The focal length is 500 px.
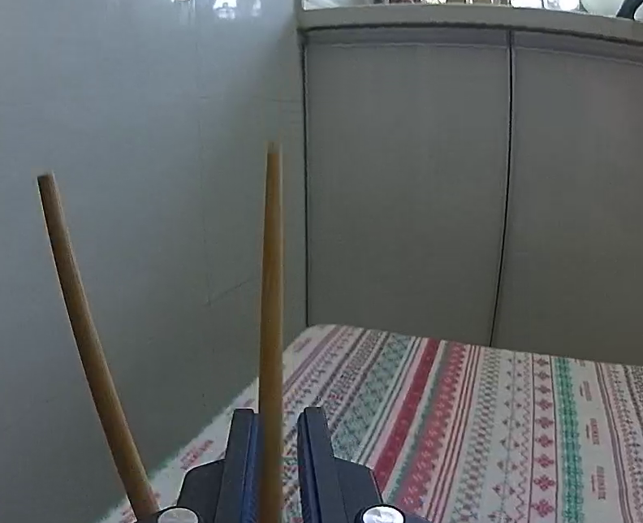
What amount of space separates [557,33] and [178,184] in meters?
0.704

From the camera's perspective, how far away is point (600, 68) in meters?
0.754

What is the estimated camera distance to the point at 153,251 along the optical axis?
610mm

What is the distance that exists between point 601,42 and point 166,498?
939mm

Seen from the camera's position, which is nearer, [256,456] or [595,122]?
[256,456]

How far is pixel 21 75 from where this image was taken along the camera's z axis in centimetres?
38.7

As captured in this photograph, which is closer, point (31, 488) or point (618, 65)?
point (31, 488)

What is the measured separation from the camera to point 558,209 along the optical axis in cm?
85.1

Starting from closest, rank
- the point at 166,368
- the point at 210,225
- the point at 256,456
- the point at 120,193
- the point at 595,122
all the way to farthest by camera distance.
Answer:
the point at 256,456 → the point at 120,193 → the point at 166,368 → the point at 210,225 → the point at 595,122

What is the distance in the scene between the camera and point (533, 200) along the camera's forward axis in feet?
2.839

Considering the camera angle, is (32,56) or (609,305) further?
(609,305)

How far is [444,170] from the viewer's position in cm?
91.5

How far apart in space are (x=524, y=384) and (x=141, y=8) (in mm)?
603

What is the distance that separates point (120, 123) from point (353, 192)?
1.812 ft

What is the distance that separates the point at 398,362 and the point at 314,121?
61.3 cm

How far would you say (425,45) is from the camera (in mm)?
860

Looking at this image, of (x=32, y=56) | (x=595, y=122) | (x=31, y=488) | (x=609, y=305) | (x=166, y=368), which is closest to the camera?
(x=32, y=56)

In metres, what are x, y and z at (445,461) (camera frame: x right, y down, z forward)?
(0.100, 0.155, 0.363)

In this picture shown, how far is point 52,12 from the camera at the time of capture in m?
0.404

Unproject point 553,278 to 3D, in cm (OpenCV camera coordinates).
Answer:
(44.4, 2.6, 88.6)

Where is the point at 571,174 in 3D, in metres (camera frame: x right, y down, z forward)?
(0.457, -0.164, 0.826)

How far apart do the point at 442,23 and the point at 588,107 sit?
302 millimetres

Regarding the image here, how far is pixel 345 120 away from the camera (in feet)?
3.144
